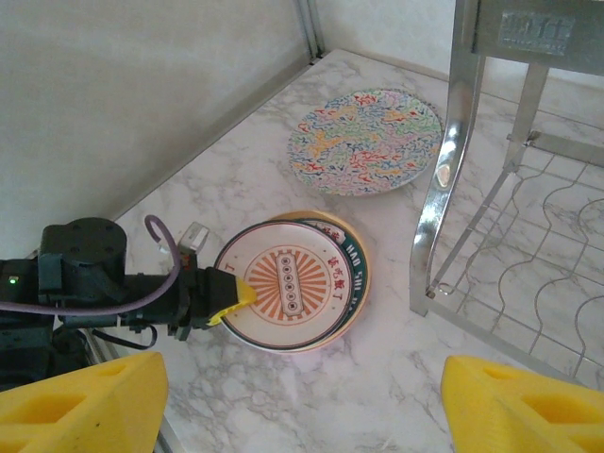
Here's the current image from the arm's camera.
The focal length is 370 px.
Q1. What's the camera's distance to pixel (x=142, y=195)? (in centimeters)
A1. Roughly 74.4 cm.

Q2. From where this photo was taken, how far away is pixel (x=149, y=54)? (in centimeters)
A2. Roughly 65.5 cm.

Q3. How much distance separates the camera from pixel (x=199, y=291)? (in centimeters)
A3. Roughly 42.4 cm.

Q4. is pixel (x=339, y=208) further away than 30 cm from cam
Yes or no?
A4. Yes.

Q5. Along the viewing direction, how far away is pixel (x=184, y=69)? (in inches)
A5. Roughly 28.1 in.

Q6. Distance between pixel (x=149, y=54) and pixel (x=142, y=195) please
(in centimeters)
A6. Roughly 26.4 cm.

